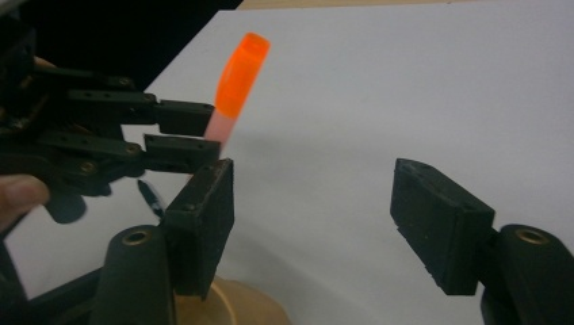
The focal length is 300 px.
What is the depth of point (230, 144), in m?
0.33
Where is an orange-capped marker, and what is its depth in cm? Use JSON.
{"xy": [237, 77], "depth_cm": 15.0}
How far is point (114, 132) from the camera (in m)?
0.20
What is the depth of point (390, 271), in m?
0.19
